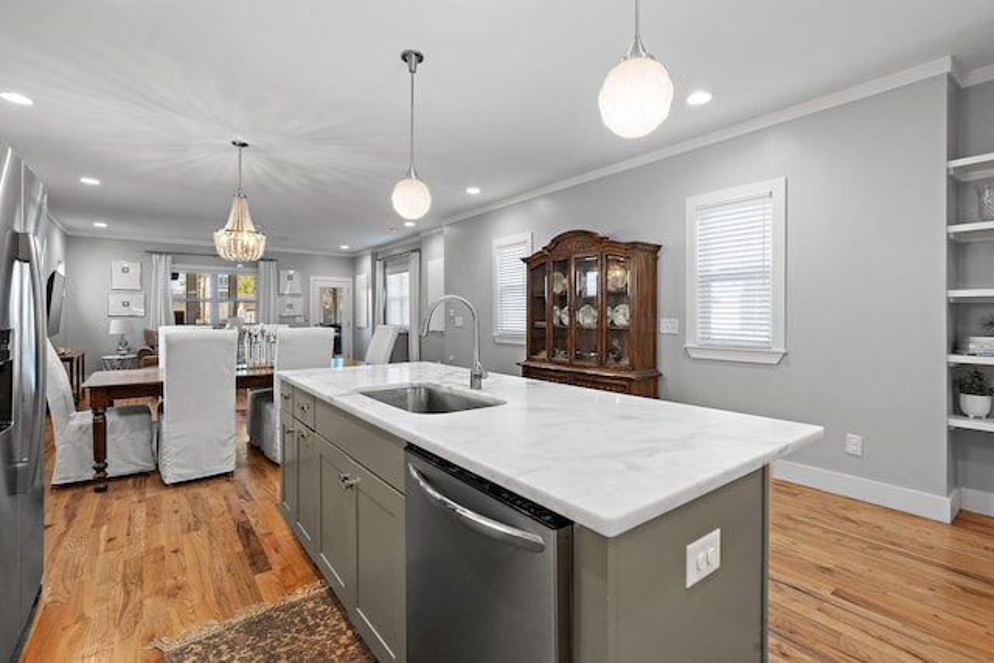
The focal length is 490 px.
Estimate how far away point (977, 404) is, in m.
2.660
